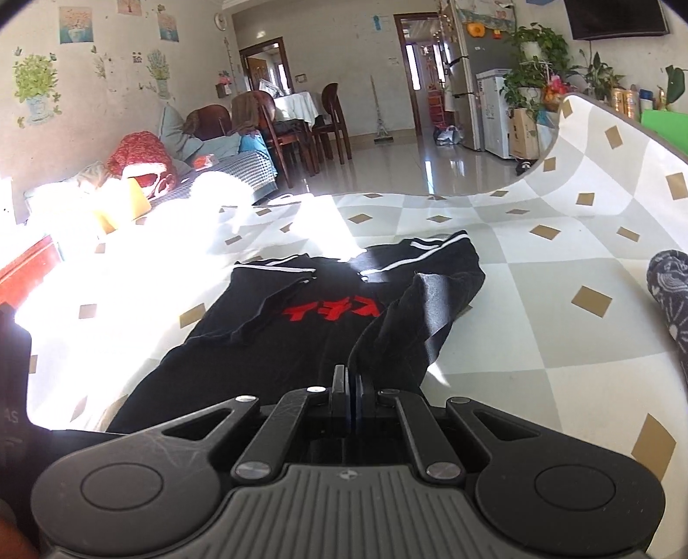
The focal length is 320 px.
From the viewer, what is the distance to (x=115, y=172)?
1.37 metres

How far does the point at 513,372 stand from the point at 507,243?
249mm

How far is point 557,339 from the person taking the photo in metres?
0.25

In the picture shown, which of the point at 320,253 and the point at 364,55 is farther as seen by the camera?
the point at 364,55

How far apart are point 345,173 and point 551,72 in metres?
1.96

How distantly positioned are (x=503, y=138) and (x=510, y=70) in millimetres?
554

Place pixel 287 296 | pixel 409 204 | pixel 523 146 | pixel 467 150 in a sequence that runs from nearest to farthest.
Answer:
pixel 287 296 < pixel 409 204 < pixel 523 146 < pixel 467 150

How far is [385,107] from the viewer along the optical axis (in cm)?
424.8

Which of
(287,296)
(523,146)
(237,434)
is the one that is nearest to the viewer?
(237,434)

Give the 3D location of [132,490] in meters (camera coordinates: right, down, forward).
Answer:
(-0.040, 0.039, 0.041)

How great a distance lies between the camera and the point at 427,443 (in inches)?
2.49

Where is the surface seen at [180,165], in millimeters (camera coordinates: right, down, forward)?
(-1005, -715, 1729)

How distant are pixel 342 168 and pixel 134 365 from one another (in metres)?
2.91

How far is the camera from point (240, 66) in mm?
3322

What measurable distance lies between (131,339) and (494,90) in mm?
2598

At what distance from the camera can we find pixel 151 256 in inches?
28.33

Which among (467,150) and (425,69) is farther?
(425,69)

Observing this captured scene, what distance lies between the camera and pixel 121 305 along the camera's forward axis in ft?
1.83

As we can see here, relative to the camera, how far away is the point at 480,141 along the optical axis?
2579 millimetres

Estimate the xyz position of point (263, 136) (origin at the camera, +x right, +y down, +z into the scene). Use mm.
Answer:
(-604, -1080, 2215)

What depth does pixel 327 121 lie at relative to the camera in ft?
9.67

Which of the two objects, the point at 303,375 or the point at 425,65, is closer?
the point at 303,375

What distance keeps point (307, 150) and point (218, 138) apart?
2.724 feet
